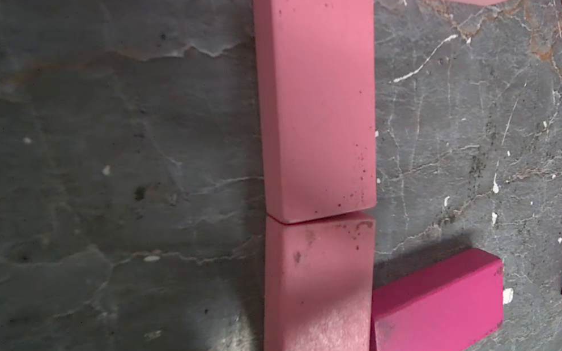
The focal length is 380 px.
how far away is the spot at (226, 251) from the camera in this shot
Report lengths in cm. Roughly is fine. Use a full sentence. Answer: In camera coordinates, the spot at (226, 251) has a depth of 11 cm.
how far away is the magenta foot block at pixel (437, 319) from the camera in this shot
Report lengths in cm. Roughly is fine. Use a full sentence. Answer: In camera coordinates, the magenta foot block at pixel (437, 319) has a depth of 12 cm.
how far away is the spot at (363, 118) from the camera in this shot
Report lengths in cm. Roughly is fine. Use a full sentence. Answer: In camera coordinates, the spot at (363, 118) has a depth of 10 cm.
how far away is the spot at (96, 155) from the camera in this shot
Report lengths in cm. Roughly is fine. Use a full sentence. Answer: In camera coordinates, the spot at (96, 155) has a depth of 10 cm.
